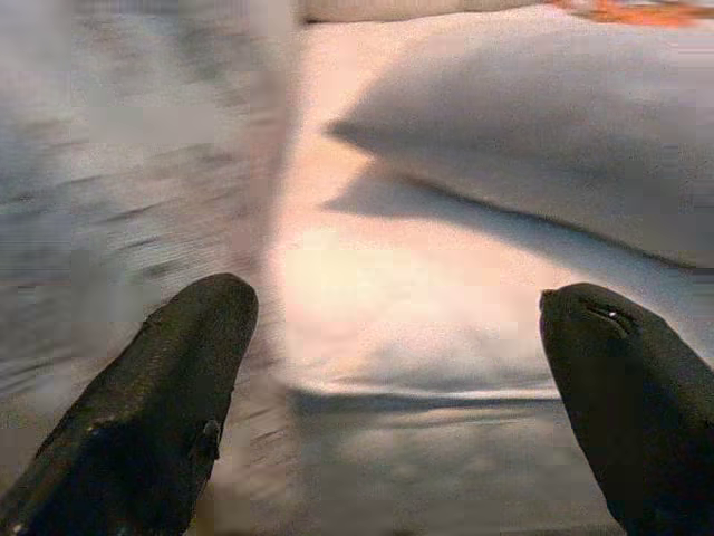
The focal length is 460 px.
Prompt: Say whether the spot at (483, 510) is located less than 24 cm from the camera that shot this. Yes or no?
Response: no

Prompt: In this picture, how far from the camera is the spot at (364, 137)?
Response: Looks like 38.9 cm.

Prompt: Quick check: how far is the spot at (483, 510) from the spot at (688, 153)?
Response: Around 34.7 cm.

